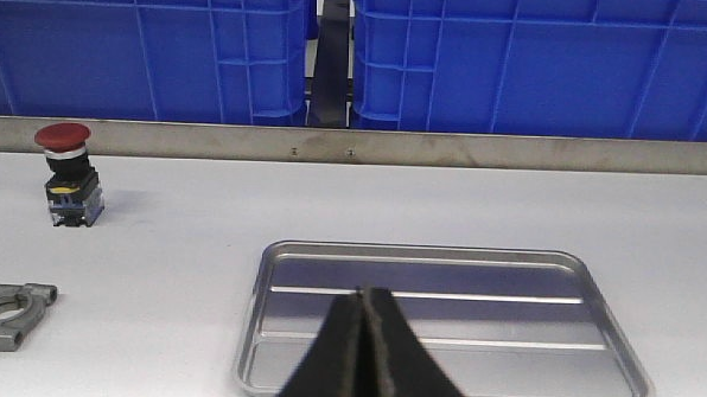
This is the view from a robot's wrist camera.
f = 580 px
Ignoring sideways offset, the silver tray at (445, 321) is ahead of the fingertips along the tool axis by twenty-three centimetres.
Relative to the end effector, the silver tray at (445, 321) falls on the right.
